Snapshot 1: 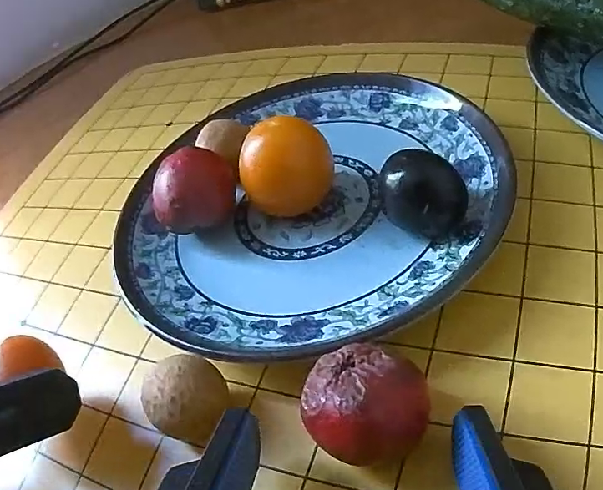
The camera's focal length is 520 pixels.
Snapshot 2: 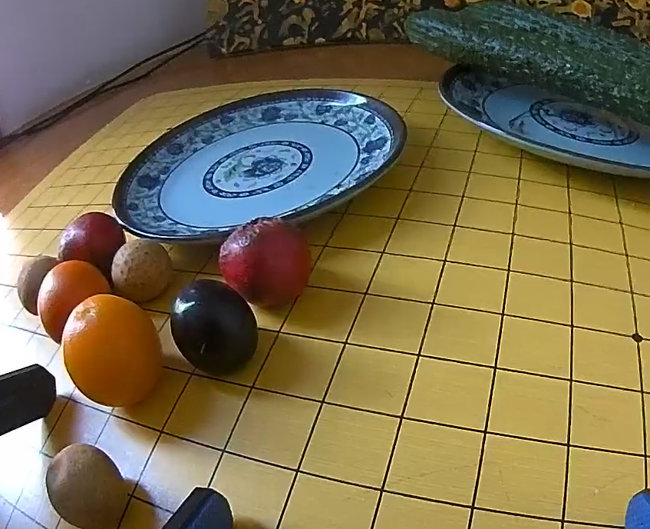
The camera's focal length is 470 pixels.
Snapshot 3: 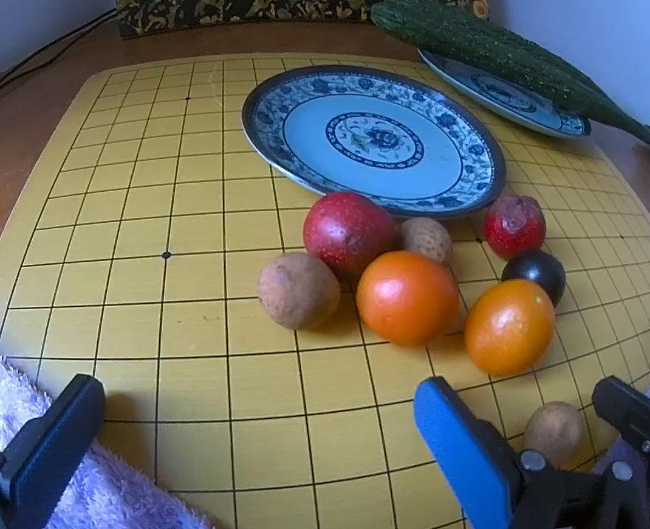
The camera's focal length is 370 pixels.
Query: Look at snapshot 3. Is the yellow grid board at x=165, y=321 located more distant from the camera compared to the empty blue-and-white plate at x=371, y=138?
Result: Nope
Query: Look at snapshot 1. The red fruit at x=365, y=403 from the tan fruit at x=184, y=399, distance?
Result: Estimated: 2.0 inches.
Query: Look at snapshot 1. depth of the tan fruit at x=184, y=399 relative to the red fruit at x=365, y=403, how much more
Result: My estimate is 0.9 inches.
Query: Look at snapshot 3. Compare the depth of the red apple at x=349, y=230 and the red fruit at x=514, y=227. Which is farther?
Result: The red fruit is deeper.
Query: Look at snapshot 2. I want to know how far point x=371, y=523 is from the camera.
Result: Its depth is about 4.0 inches.
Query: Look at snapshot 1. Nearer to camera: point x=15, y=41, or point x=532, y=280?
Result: Point x=532, y=280, by the look of it.
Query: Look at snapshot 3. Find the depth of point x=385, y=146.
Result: Approximately 7.8 inches.
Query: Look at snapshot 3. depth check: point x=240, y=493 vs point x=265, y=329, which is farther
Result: Point x=265, y=329, it's more distant.
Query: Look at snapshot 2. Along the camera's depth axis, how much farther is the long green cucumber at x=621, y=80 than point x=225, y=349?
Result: Close to 2.5 inches.
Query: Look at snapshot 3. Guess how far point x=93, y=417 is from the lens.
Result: Somewhere near 3.3 inches.
